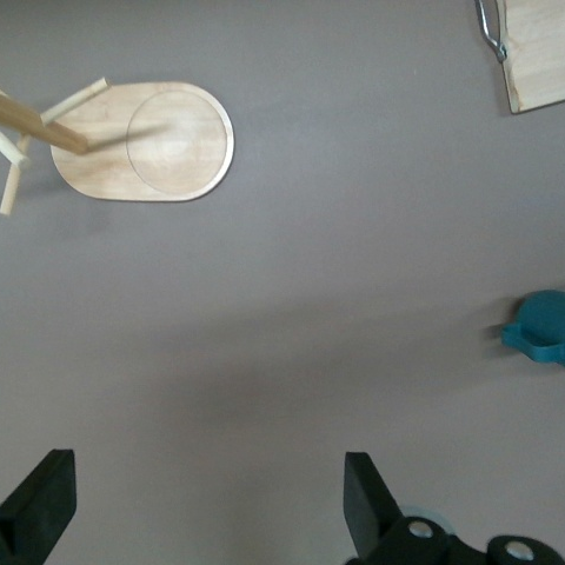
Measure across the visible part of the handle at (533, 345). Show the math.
Real size ≈ 6.9 cm
Opposite edges: (503, 332), (562, 358)
Apparent size = √((562 - 503)² + (358 - 332)²) = 64 px
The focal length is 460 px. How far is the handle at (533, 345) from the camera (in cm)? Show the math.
Distance = focal length · real size / apparent size = 460 · 6.9 / 64 = 49.6 cm
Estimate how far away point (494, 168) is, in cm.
53.7
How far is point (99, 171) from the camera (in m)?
0.546
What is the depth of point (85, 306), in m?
0.577
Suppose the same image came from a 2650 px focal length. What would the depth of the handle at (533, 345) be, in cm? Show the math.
Distance = focal length · real size / apparent size = 2650 · 6.9 / 64 = 285.7 cm
